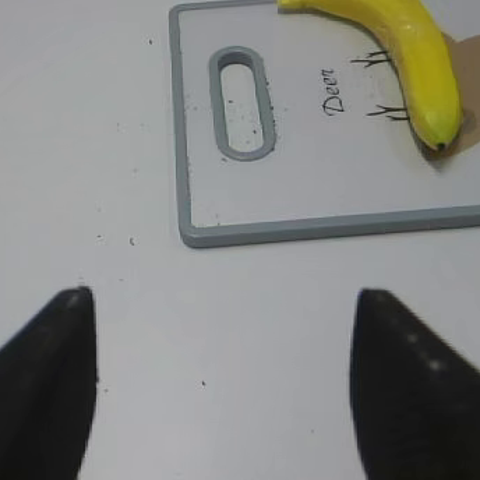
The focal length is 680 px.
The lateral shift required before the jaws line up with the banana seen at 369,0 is 10.9 cm right.
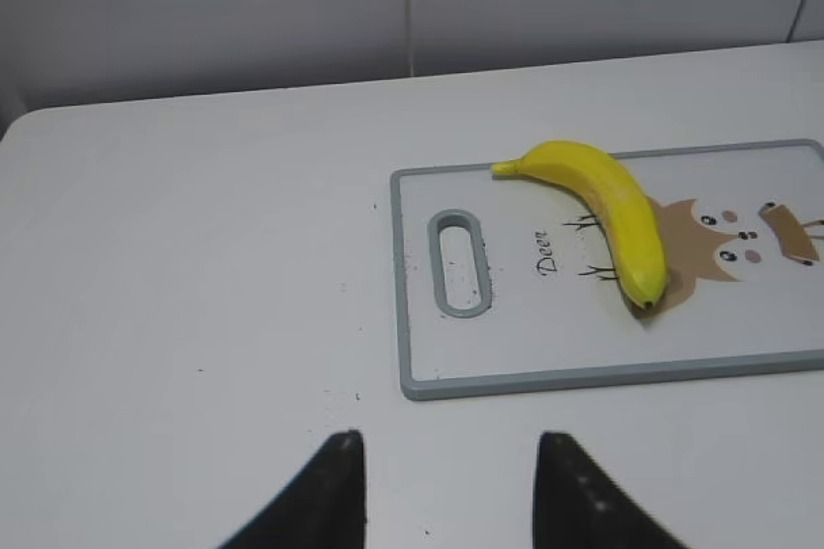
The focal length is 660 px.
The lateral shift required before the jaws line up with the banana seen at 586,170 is 10.7 cm right.
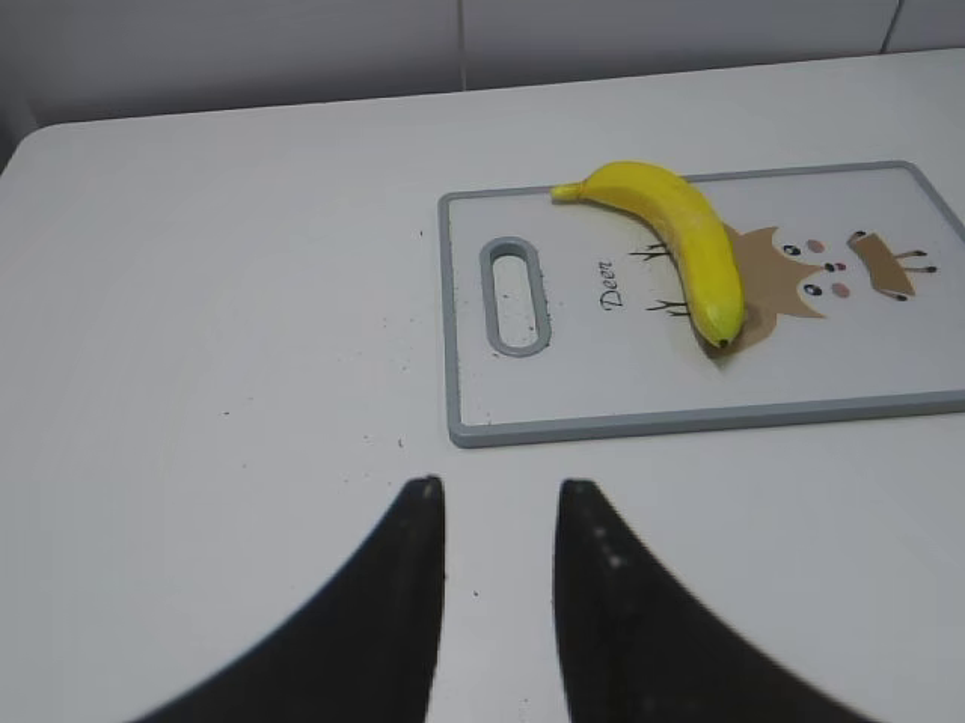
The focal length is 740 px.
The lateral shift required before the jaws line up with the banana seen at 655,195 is 10.9 cm right.
